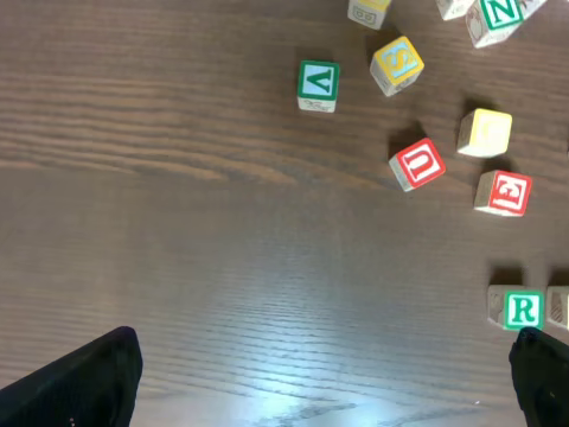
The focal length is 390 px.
measured depth of pixel 179,287 ... 13.0 inches
pixel 352,95 depth from viewpoint ... 12.7 inches
distance pixel 198,314 to pixel 119,50 ... 9.2 inches
pixel 198,314 camera depth ... 12.9 inches
pixel 119,50 z-depth ... 13.5 inches
depth of pixel 100,109 ... 13.5 inches
pixel 113,196 depth value ... 13.3 inches
